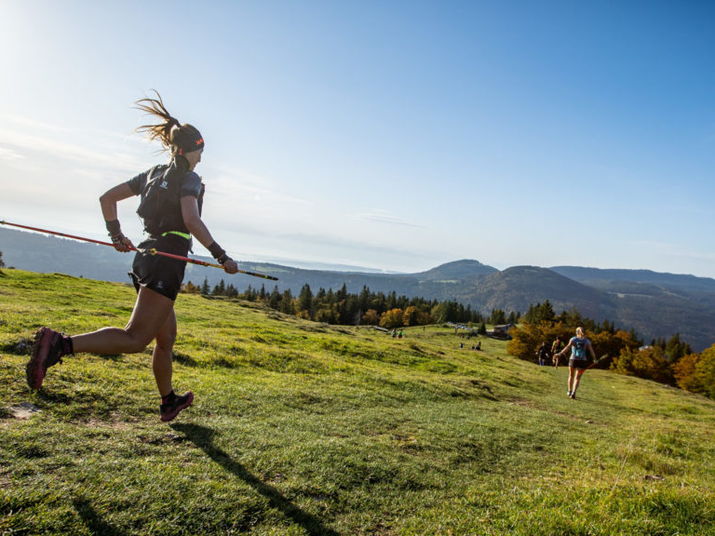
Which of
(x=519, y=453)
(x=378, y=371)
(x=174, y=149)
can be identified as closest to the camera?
(x=174, y=149)

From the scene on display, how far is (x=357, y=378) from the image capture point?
1315 centimetres

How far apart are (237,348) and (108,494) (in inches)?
425

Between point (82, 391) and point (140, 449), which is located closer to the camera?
point (140, 449)

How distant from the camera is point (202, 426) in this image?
18.6 ft

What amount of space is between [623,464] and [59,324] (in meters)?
15.8

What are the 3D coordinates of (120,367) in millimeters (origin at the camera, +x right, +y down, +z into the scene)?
(-5009, 2100, 8046)

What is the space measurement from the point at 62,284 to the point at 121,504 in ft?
134

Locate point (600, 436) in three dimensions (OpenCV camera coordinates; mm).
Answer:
(6778, 4715, 10713)

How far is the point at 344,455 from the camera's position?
552cm

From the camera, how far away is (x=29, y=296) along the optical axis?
24244 millimetres

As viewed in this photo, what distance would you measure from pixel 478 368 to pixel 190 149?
28.5 meters

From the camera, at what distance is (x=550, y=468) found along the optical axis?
695 cm

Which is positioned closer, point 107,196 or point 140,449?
point 140,449

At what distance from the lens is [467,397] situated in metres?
14.4

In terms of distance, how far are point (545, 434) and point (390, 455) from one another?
571cm

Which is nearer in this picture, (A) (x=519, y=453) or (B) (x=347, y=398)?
(A) (x=519, y=453)

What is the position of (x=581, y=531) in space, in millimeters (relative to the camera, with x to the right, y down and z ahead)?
(2372, 2801, 4075)

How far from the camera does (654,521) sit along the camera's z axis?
4.32 m

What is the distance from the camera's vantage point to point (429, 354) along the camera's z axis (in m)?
34.0

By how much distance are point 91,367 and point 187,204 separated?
489 cm

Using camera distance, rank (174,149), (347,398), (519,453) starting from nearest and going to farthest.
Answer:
1. (174,149)
2. (519,453)
3. (347,398)

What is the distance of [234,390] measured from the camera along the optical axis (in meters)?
8.05
